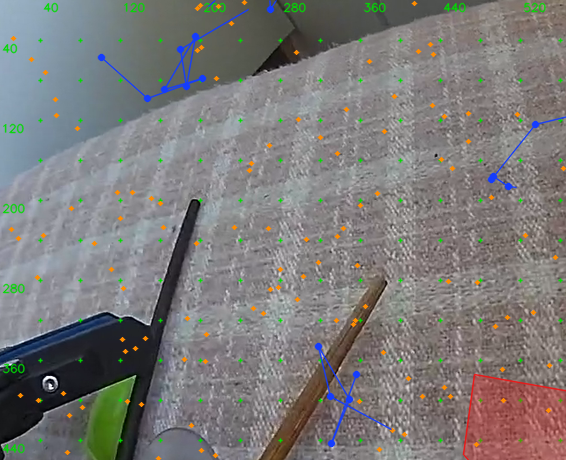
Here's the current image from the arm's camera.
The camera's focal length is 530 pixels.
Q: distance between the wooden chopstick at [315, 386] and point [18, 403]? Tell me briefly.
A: roughly 8.2 centimeters
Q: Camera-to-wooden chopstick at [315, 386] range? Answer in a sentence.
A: It's about 14.3 centimeters away.
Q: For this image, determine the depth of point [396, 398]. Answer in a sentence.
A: It's roughly 13.0 centimeters from the lens.
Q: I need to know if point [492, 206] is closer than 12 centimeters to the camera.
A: Nope.
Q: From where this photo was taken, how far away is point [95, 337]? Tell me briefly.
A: Looks like 15.6 centimeters.
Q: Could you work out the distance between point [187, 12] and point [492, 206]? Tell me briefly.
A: Best guess: 40.0 centimeters.
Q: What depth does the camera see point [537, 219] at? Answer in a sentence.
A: It's 13.8 centimeters away.
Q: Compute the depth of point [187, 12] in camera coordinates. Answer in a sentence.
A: The depth is 46.3 centimeters.
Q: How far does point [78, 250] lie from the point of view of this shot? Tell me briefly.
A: Close to 25.3 centimeters.
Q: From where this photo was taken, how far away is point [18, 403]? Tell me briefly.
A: Somewhere near 12.4 centimeters.
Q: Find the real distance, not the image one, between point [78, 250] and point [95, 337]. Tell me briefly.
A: Best guess: 10.9 centimeters.
